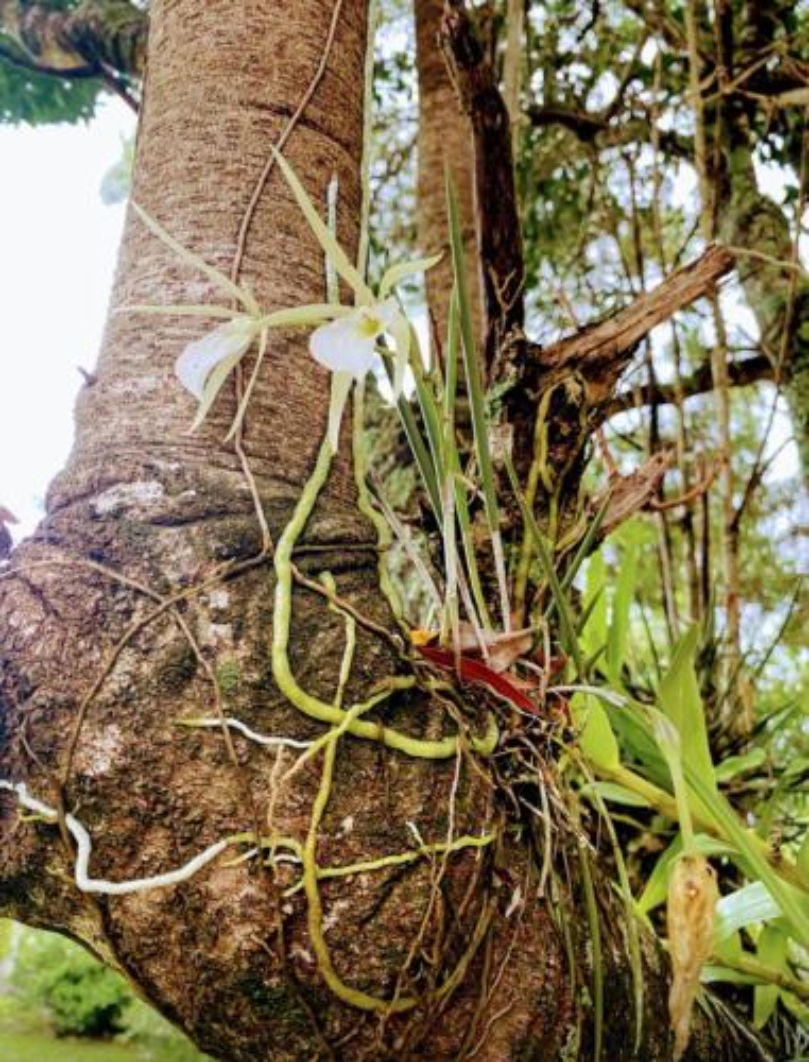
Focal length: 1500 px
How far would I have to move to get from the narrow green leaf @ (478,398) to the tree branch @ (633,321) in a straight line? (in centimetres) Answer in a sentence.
In the real scene, the narrow green leaf @ (478,398) and the tree branch @ (633,321) are separated by 13.5 centimetres, point to point.

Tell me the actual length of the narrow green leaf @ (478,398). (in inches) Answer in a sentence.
The maximum extent of the narrow green leaf @ (478,398) is roughly 7.6 inches.

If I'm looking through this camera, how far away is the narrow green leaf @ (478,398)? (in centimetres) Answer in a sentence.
In camera coordinates, the narrow green leaf @ (478,398) has a depth of 63.1 centimetres.

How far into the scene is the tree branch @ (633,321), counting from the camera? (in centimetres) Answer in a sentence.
The range from the camera to the tree branch @ (633,321) is 72.9 centimetres.

